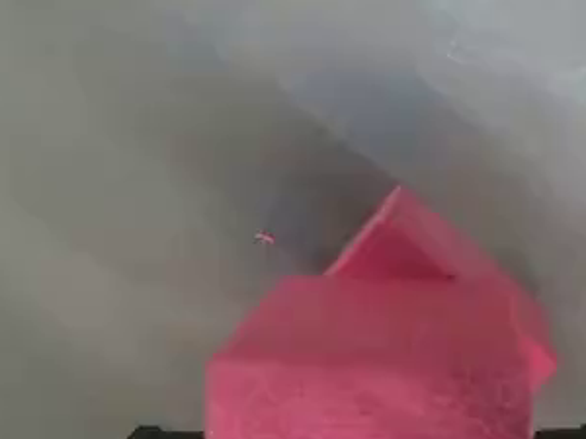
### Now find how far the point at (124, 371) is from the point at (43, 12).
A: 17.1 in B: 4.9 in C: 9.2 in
B

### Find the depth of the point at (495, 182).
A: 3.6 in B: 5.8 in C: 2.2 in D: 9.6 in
D

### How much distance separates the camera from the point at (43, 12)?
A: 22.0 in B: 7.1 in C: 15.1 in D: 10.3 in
D

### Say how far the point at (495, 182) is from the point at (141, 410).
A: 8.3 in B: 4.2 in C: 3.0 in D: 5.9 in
D

